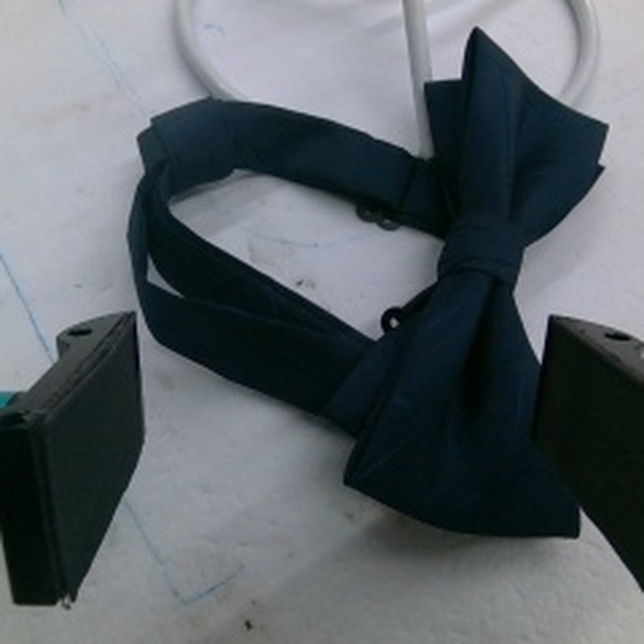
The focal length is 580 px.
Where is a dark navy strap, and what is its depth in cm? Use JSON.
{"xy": [425, 390], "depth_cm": 11.5}
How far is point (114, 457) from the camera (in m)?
0.09
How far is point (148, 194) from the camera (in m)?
0.14
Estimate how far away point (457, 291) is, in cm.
12.4
